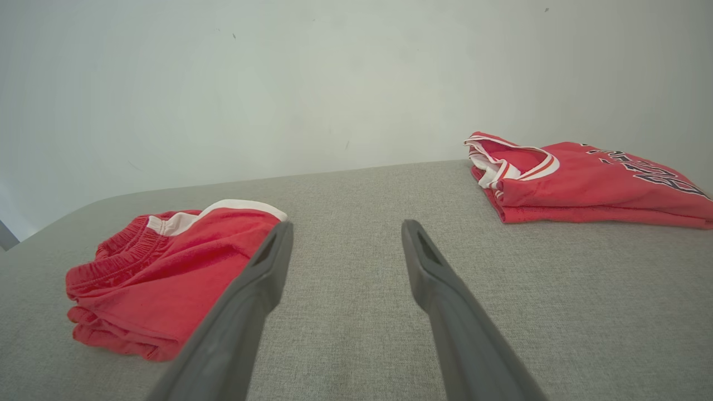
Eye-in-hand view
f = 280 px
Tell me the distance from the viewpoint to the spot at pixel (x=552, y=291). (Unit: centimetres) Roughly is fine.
About 20 centimetres.
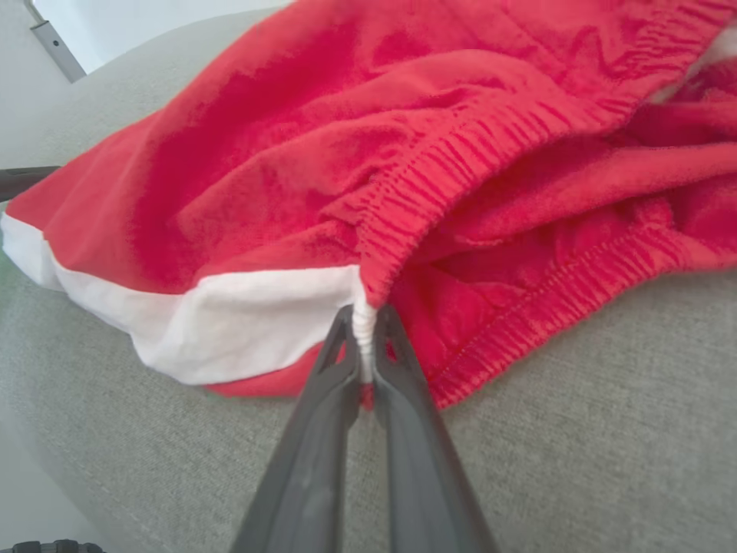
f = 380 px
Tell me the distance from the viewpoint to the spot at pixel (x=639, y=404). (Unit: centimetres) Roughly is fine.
About 8 centimetres.
